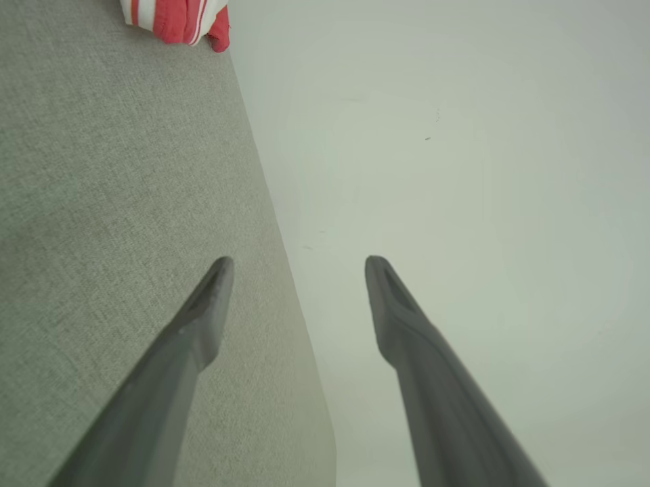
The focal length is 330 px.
Okay, the point at x=621, y=19 versus the point at x=198, y=462: which one's closer to the camera?
Answer:
The point at x=198, y=462.
Okay, the point at x=290, y=310 versus the point at x=121, y=345: which one's closer to the camera?
Answer:
The point at x=121, y=345.
Okay, the point at x=495, y=394 versus the point at x=191, y=154: which one's closer to the camera?
Answer:
The point at x=191, y=154.
Tell me how far it is between the point at x=191, y=154 and the point at x=495, y=394.
Answer:
0.958 metres.
Determine the distance from the point at x=121, y=345 to the point at x=577, y=145.
Answer:
0.707 metres.
How far is the point at x=577, y=145 from me, looking through this camera?
Answer:
0.574 metres.
Roughly how far is the point at x=198, y=462 from the point at x=621, y=19 in the actual scene?
Answer:
0.745 metres.
